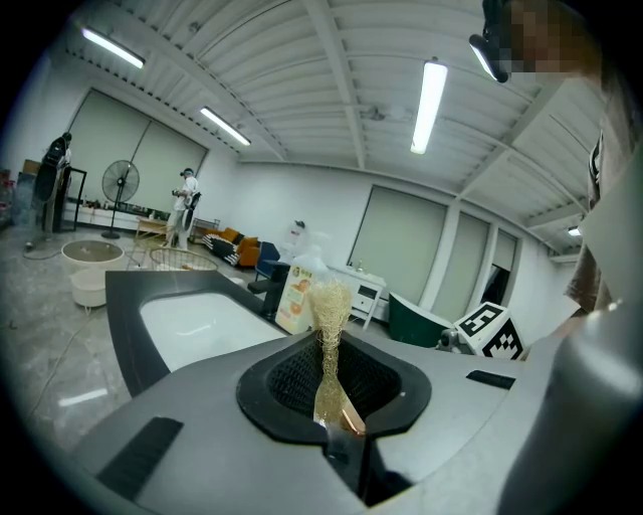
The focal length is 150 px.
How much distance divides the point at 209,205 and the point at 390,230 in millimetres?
4867

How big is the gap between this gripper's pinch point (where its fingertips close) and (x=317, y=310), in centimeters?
2.5

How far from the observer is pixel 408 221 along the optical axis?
2858 mm

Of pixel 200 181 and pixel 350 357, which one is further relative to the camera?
pixel 200 181

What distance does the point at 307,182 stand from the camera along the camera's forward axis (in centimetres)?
337.5

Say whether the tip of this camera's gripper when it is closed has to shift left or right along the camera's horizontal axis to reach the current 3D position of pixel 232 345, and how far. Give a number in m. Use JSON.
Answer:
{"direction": "left", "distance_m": 0.234}

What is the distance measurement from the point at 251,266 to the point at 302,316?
3.131 m

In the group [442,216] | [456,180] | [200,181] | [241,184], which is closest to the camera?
[456,180]

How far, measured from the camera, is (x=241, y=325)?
389mm

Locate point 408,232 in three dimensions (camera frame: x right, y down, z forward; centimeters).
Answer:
(164.9, -49.4, 285.1)

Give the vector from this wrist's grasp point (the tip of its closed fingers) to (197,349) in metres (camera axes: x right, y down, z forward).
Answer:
(-0.286, 0.145, 0.129)

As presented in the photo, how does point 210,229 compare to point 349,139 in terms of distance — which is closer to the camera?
point 349,139

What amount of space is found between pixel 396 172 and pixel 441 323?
282.3 cm

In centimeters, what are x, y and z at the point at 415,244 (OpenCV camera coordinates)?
(177.6, -24.7, 280.4)

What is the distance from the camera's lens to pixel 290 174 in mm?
3518

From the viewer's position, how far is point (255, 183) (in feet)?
12.486

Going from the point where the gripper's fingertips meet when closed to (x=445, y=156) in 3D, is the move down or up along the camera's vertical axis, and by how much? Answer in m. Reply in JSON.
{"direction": "up", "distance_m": 1.671}

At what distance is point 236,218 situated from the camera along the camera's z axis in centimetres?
389.6

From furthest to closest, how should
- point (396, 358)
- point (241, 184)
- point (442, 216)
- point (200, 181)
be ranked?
point (241, 184)
point (200, 181)
point (442, 216)
point (396, 358)

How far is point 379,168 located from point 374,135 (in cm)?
79.0

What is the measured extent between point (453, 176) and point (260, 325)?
3510 mm

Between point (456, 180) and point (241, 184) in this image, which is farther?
point (241, 184)

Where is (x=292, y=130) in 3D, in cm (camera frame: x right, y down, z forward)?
(-67.0, -251.1, 246.2)

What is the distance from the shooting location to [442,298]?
2.540 m

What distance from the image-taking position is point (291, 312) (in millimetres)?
413

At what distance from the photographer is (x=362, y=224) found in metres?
3.099

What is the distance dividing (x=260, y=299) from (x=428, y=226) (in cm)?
328.3
